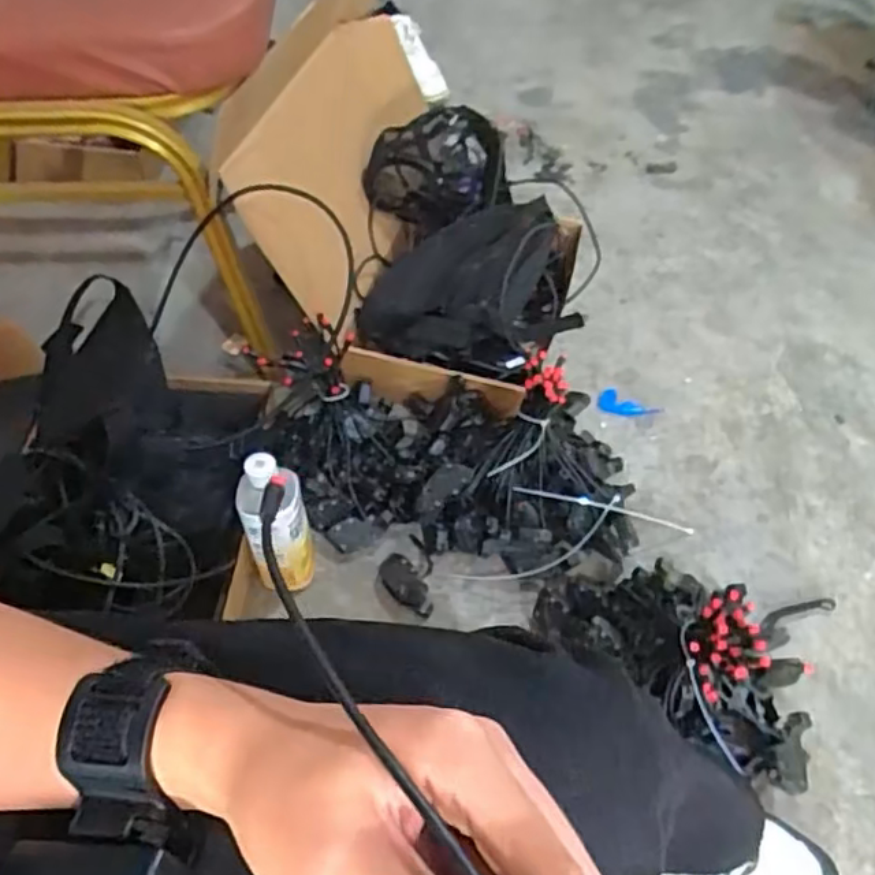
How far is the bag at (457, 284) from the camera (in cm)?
99.5
